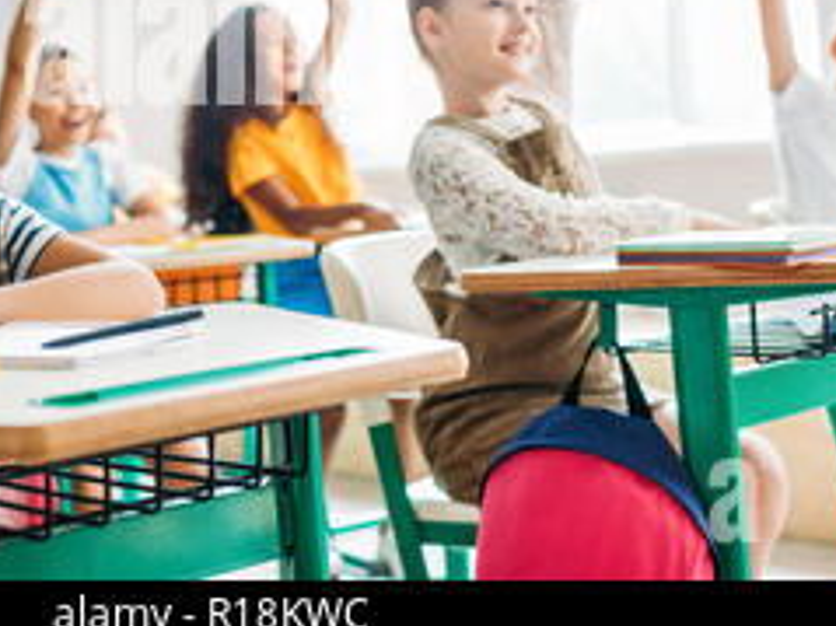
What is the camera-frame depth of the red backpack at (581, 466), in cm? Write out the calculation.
Opposite edges: (475, 559), (716, 559)
True size across the line of sight ~ 20.0 cm
Size in the image = 716 - 475 = 241 px
Focal length ~ 1520 px
Distance = focal length * true size / size in the image = 1520 * 20.0 / 241 = 126.1 cm
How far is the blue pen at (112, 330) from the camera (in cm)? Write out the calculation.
Opposite edges: (41, 346), (204, 311)
True size across the line of sight ~ 11.2 cm
Size in the image = sqrt((204 - 41)**2 + (346 - 311)**2) = 167 px
Distance = focal length * true size / size in the image = 1520 * 11.2 / 167 = 101.9 cm
